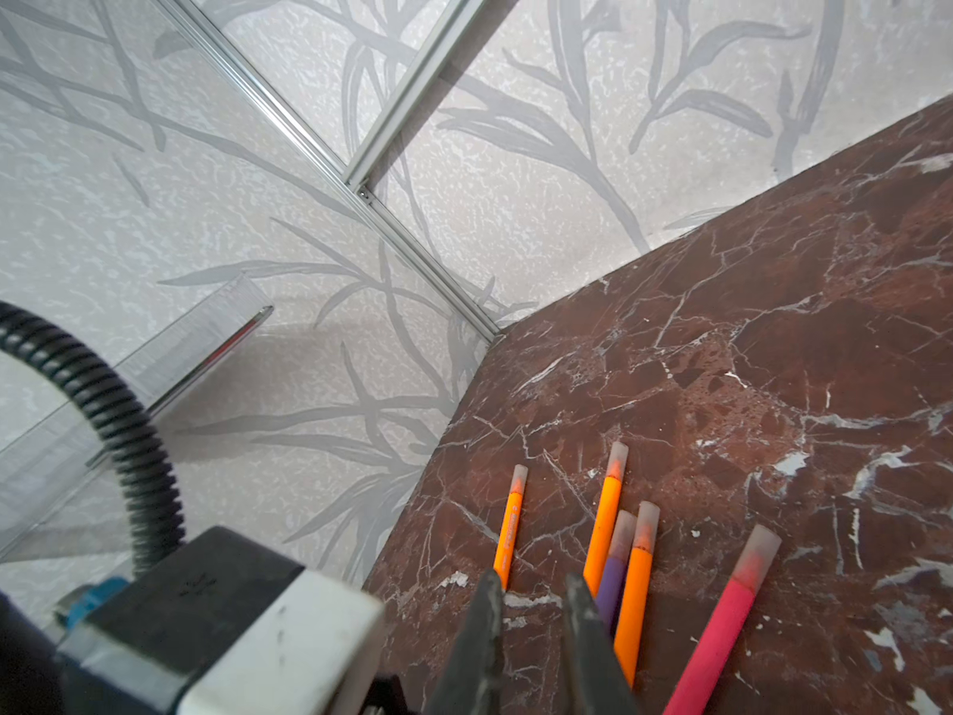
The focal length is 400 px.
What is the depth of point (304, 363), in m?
0.652
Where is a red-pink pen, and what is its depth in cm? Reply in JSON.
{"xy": [722, 631], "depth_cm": 22.8}
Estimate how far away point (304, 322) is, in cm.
66.8
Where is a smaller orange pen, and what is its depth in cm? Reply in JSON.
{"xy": [626, 644], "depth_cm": 25.9}
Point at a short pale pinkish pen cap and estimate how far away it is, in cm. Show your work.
Position in the image: (762, 547)
Opposite edges: (743, 585), (769, 530)
Span in pixels = √((769 − 743)² + (585 − 530)²) = 61 px
Actual span ≈ 3.4 cm
Depth = focal length × actual span / span in pixels = 400 × 3.4 / 61 = 22.3 cm
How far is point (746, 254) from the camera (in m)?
0.448
